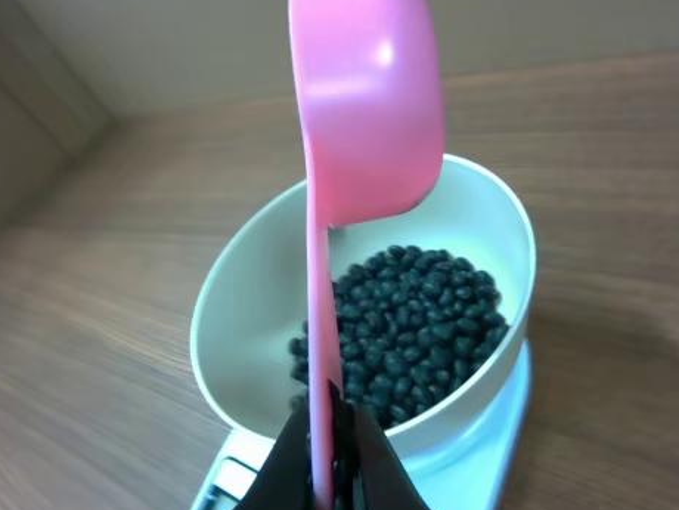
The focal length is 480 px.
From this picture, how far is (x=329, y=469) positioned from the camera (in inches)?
2.78

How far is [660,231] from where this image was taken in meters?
0.284

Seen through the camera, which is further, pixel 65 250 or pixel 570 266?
pixel 65 250

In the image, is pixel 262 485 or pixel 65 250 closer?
pixel 262 485

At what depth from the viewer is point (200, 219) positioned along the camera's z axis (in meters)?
0.512

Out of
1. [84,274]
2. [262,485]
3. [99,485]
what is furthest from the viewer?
[84,274]

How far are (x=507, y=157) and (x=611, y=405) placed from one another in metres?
0.210

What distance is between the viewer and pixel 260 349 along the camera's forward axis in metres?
0.271

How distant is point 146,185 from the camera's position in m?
0.626

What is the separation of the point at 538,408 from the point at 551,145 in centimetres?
21.1

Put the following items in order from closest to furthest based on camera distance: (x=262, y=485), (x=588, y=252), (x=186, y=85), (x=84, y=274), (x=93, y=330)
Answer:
(x=262, y=485), (x=588, y=252), (x=93, y=330), (x=84, y=274), (x=186, y=85)

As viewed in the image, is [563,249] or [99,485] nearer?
[563,249]

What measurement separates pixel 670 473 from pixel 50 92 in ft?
3.080

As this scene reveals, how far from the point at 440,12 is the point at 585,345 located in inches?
13.05

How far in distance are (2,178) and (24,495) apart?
0.584 metres

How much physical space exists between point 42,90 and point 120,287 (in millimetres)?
504

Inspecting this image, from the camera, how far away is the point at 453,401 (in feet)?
0.537

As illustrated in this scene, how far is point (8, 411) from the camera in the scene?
43.3 cm

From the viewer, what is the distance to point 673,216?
0.287m

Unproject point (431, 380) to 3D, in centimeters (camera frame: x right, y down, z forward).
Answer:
(4.3, 5.9, 22.4)

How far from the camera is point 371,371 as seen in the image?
24.2cm

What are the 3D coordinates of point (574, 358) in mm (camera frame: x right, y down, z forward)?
(126, 55, 257)

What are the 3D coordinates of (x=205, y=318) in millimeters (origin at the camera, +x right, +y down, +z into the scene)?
(-70, 33, 249)
